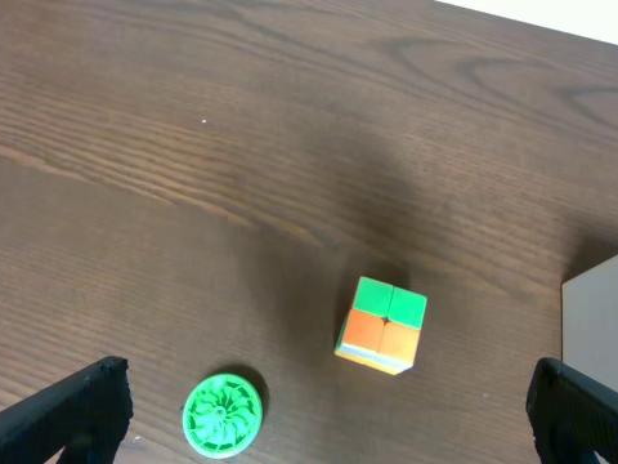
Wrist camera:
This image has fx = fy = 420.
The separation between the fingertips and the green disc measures 210 mm.
